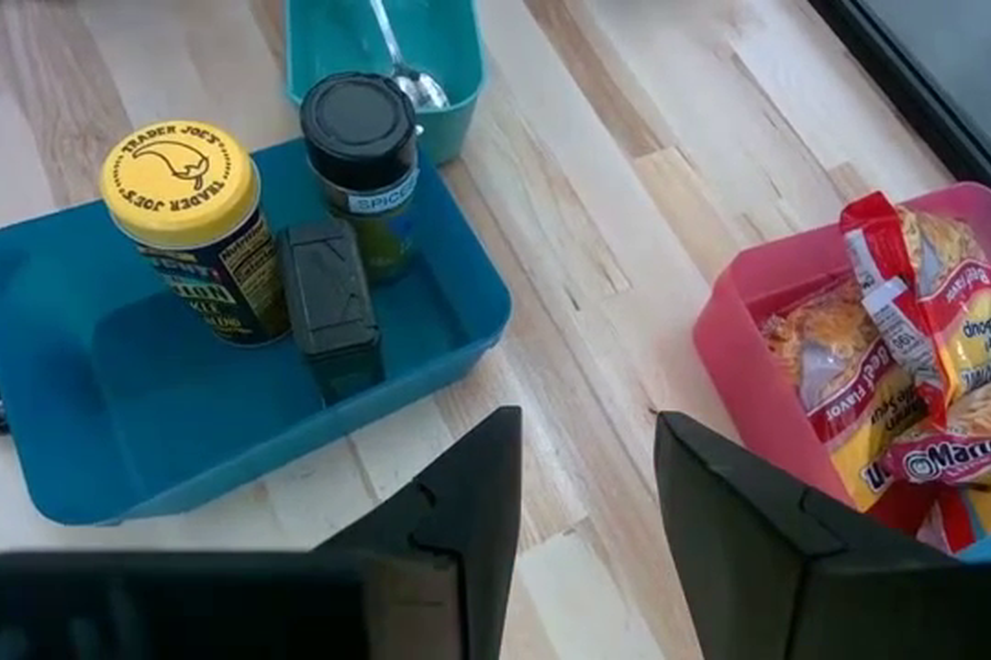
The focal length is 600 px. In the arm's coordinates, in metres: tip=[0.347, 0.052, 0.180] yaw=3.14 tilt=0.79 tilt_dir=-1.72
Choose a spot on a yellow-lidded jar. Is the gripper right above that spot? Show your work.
Yellow-lidded jar: pixel (180, 184)
Going straight down, the gripper lands at: (498, 534)
Offset right in the image ≈ -0.123 m
Offset up in the image ≈ 0.101 m
Image right, in the arm's axes = (cos(yaw), sin(yaw)) = (cos(3.14), sin(3.14)) = (-1.000, 0.002)
Image up, in the arm's axes = (-sin(yaw), cos(yaw)) = (-0.002, -1.000)
Move = offset right × image right + offset up × image up = -0.123 × (-1.000, 0.002) + 0.101 × (-0.002, -1.000) = (0.123, -0.101) m
New position = tip + move = (0.347, 0.052) + (0.123, -0.101) = (0.470, -0.049) m
Distance to move = √(0.123² + (-0.101)²) = 0.159 m
Lined up (within 0.02 m)? 0.159 ≥ 0.02, so no
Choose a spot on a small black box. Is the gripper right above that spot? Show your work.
Small black box: pixel (331, 301)
Going straight down, the gripper lands at: (498, 534)
Offset right in the image ≈ -0.074 m
Offset up in the image ≈ 0.075 m
Image right, in the arm's axes = (cos(yaw), sin(yaw)) = (cos(3.14), sin(3.14)) = (-1.000, 0.002)
Image up, in the arm's axes = (-sin(yaw), cos(yaw)) = (-0.002, -1.000)
Move = offset right × image right + offset up × image up = -0.074 × (-1.000, 0.002) + 0.075 × (-0.002, -1.000) = (0.074, -0.075) m
New position = tip + move = (0.347, 0.052) + (0.074, -0.075) = (0.421, -0.023) m
Distance to move = √(0.074² + (-0.075)²) = 0.105 m
Lined up (within 0.02 m)? 0.105 ≥ 0.02, so no
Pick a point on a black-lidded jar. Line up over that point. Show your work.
Black-lidded jar: pixel (356, 127)
Going straight down, the gripper lands at: (498, 534)
Offset right in the image ≈ -0.069 m
Offset up in the image ≈ 0.139 m
Image right, in the arm's axes = (cos(yaw), sin(yaw)) = (cos(3.14), sin(3.14)) = (-1.000, 0.002)
Image up, in the arm's axes = (-sin(yaw), cos(yaw)) = (-0.002, -1.000)
Move = offset right × image right + offset up × image up = -0.069 × (-1.000, 0.002) + 0.139 × (-0.002, -1.000) = (0.069, -0.139) m
New position = tip + move = (0.347, 0.052) + (0.069, -0.139) = (0.416, -0.087) m
Distance to move = √(0.069² + (-0.139)²) = 0.155 m
Lined up before the move (within 0.02 m)? 0.155 ≥ 0.02, so no
